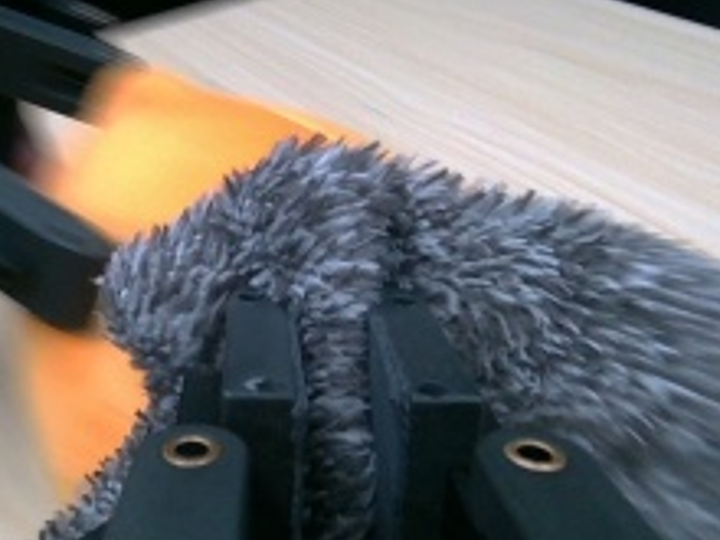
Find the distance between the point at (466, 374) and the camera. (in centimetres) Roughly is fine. 8 centimetres.
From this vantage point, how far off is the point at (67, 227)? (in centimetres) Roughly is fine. 11 centimetres.
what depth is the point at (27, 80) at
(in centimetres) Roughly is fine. 18 centimetres.
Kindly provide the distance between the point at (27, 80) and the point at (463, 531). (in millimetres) 163 millimetres.
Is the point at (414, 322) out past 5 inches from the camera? No.
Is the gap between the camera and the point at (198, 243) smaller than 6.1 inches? Yes.
